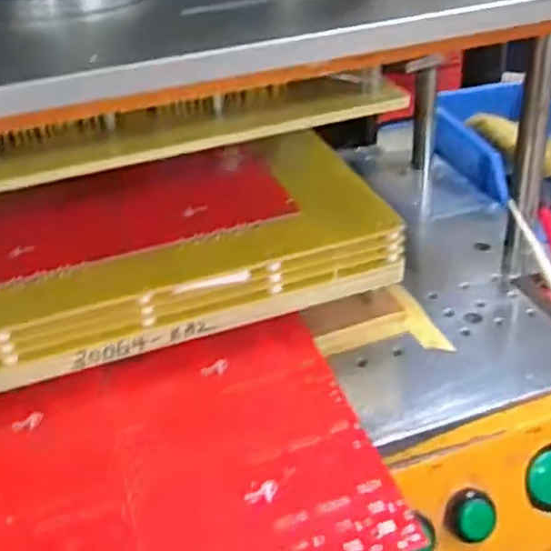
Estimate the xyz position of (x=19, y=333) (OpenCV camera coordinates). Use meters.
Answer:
(-0.171, 0.036, 0.468)

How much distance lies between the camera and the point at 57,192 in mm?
540

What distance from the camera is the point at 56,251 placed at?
0.521 meters

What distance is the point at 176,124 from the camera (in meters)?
0.455

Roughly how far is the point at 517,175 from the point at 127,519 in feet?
1.343

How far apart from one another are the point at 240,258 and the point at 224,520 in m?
0.174

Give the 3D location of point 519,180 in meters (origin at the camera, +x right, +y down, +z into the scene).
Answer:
(0.208, -0.084, 0.599)

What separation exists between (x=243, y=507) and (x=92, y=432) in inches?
4.48

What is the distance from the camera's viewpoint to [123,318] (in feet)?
1.598

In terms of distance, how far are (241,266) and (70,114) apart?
18.4 centimetres

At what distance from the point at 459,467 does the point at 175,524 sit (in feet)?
0.609

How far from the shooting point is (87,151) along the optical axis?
0.442m

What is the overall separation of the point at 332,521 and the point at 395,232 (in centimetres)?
20.9

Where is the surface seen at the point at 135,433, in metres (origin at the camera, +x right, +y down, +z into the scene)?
(-0.092, 0.099, 0.467)

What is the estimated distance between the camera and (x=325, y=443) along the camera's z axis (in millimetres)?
458

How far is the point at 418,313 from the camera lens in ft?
1.845

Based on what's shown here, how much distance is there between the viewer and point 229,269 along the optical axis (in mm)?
498

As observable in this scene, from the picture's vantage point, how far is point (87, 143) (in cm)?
44.5
